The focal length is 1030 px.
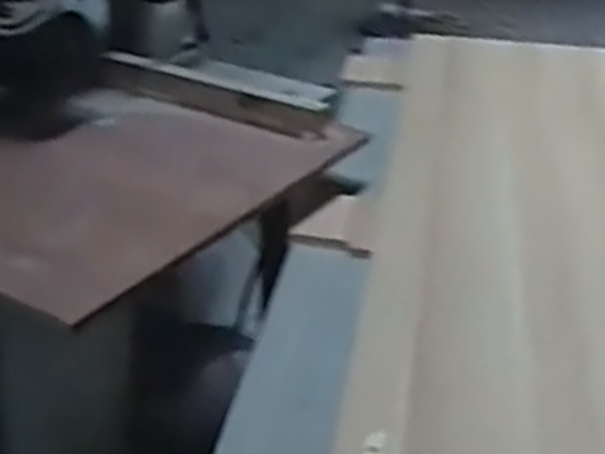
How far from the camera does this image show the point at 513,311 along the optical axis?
1.446 metres

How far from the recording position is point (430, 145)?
2.032 m

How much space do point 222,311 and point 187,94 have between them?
0.859 m

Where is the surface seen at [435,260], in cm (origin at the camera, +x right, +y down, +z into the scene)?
(19.0, 4.8, 156.5)

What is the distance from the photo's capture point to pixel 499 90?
2415mm

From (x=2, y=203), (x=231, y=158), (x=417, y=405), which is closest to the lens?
(x=417, y=405)

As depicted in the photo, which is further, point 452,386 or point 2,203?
point 2,203

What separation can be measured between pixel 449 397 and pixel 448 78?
1.378 m

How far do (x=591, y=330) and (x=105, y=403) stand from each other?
2.682ft

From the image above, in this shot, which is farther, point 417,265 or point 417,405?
point 417,265

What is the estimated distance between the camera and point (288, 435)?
4.135ft

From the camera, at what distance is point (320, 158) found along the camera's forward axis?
1.747m

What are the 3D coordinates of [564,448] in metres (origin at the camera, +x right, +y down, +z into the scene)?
(0.274, 0.235, 1.160)

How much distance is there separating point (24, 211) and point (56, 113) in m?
0.632

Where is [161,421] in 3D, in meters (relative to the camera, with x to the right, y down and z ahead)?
(-0.327, 0.446, 2.351)

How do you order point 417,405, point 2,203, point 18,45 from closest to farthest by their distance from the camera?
point 417,405 < point 2,203 < point 18,45

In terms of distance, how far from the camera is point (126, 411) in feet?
5.974

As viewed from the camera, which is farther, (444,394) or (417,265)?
(417,265)

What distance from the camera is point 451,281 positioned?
59.15 inches

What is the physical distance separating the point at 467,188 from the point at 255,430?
745 mm

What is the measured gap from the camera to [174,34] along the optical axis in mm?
2276

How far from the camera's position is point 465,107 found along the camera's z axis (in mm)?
2280

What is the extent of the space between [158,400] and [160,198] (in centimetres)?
97.1
